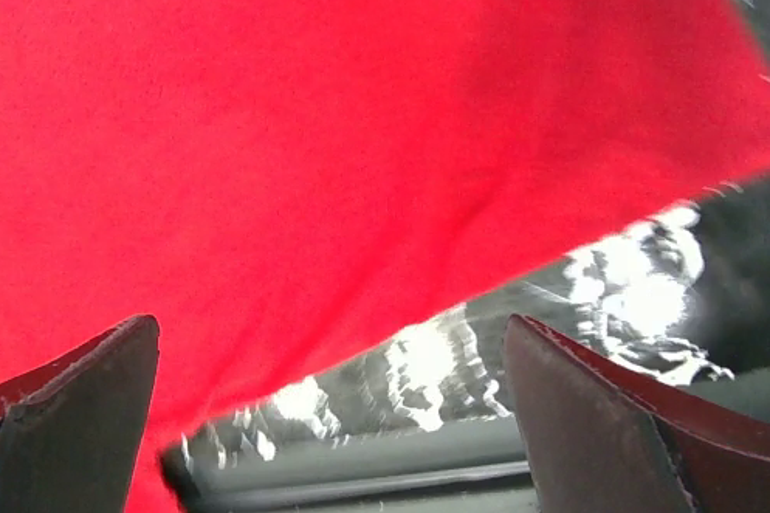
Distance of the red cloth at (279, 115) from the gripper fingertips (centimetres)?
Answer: 15.3 cm
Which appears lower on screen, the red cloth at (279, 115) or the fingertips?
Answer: the fingertips
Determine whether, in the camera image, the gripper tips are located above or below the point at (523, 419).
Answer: above
